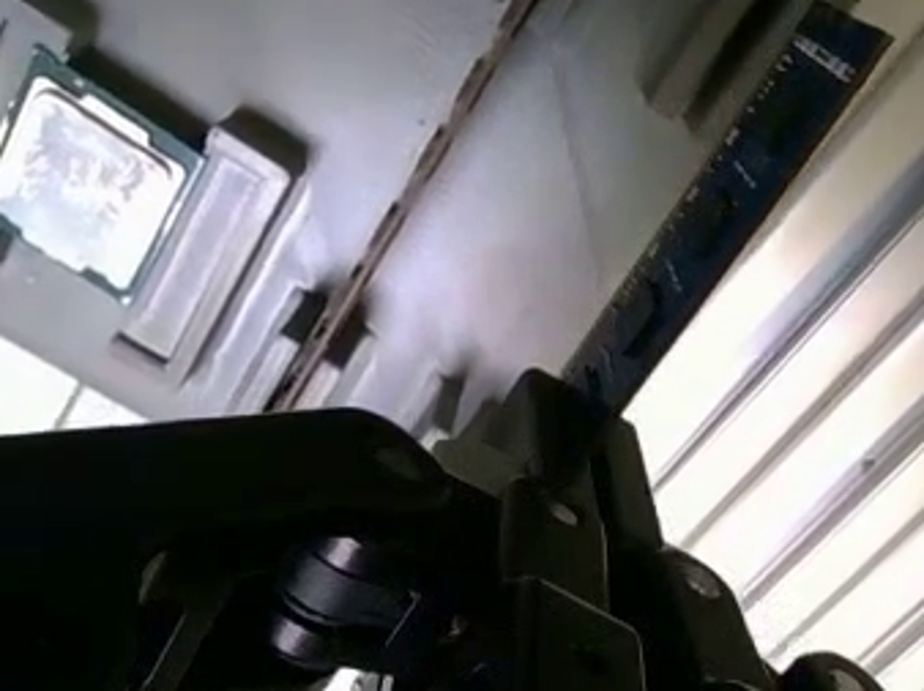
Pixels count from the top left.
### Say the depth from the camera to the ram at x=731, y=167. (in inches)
approximately 5.3 in

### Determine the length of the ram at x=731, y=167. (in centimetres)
approximately 5.7 cm

